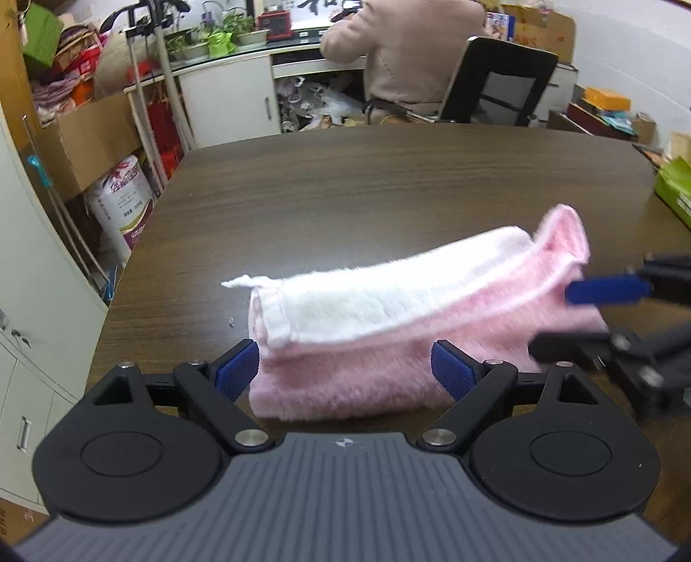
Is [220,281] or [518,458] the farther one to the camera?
[220,281]

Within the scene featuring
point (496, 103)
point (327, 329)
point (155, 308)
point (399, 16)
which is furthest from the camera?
point (496, 103)

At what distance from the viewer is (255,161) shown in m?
0.404

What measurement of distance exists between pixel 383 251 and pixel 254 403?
0.159m

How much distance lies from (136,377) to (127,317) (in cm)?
18.8

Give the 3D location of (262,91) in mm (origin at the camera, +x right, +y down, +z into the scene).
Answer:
(-359, -747, 1191)

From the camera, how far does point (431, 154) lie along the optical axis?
0.398 m

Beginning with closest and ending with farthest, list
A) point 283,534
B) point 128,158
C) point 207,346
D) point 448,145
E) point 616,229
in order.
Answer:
point 283,534 < point 207,346 < point 616,229 < point 448,145 < point 128,158

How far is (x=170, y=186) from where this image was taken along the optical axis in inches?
14.75

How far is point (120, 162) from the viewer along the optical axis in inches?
44.27

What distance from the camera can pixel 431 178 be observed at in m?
0.353

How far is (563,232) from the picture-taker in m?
0.185

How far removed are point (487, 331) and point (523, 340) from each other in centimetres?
2.7

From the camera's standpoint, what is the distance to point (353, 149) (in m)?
0.410

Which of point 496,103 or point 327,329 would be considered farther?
point 496,103

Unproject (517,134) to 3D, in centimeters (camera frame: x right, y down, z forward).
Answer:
(29.3, -23.0, 46.8)

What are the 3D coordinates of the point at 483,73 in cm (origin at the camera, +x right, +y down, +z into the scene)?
(34.1, -48.9, 65.2)

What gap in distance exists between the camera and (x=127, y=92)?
40.96 inches

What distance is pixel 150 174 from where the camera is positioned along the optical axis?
1253mm

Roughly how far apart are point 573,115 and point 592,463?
1568 millimetres

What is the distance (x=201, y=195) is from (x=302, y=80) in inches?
44.37

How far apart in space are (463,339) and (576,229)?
11.2cm

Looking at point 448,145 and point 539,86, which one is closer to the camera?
point 448,145
